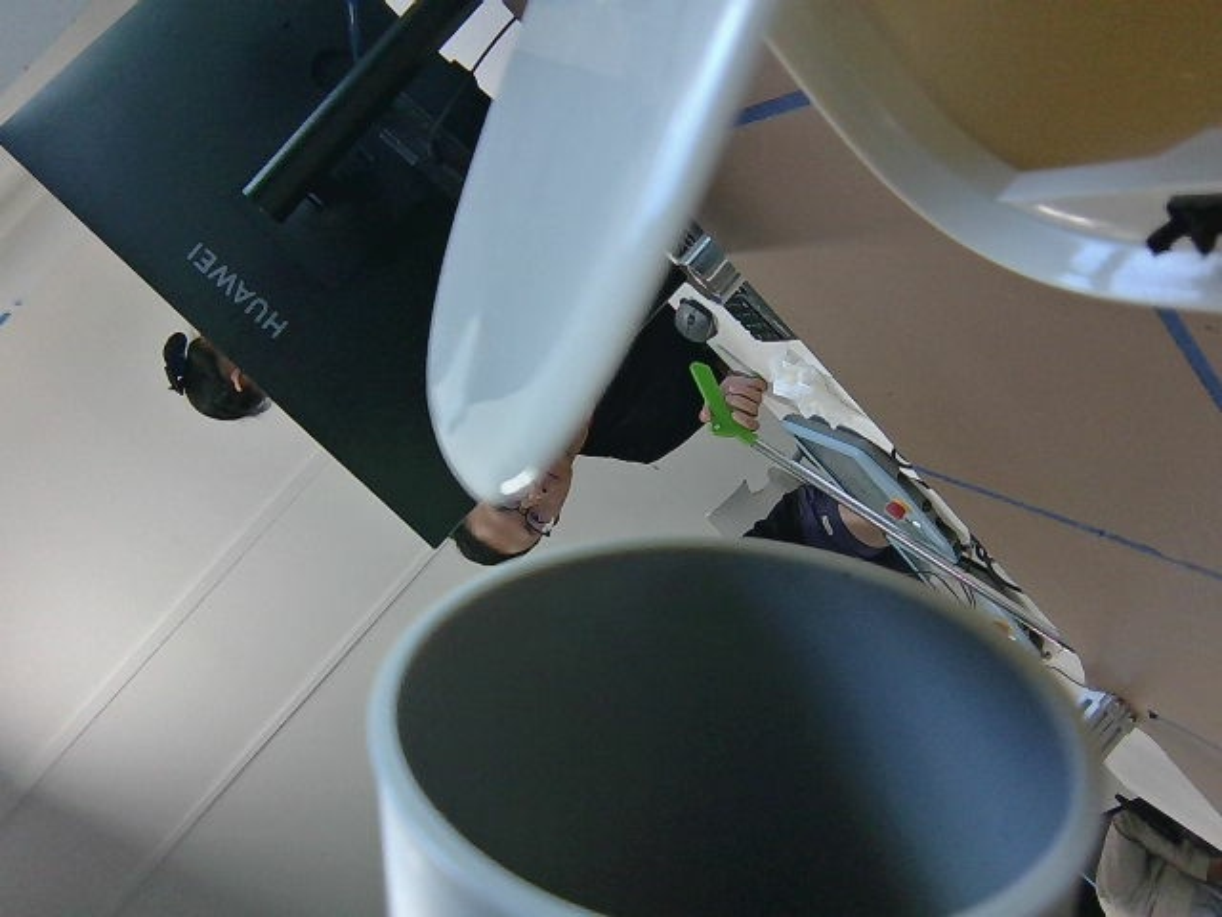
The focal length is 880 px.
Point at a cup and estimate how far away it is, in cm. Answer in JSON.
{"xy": [642, 726], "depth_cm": 15.4}
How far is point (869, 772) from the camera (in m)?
0.142
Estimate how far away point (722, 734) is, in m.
0.156
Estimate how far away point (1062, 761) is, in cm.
11.5
